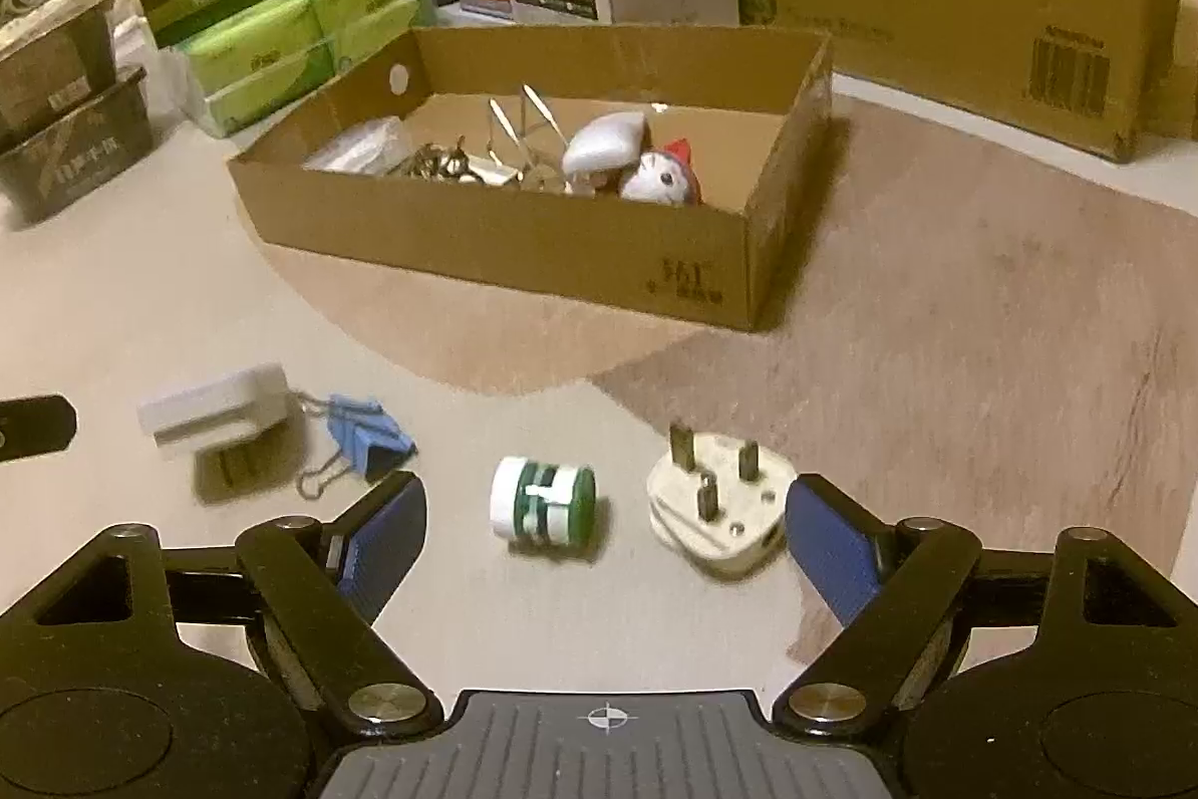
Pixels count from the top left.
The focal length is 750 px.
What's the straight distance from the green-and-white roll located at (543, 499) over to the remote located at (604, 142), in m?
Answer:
About 0.20 m
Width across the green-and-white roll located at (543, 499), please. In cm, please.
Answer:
About 4 cm
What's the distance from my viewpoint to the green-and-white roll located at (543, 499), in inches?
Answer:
About 10 in
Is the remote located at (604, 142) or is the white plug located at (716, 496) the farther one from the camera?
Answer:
The remote
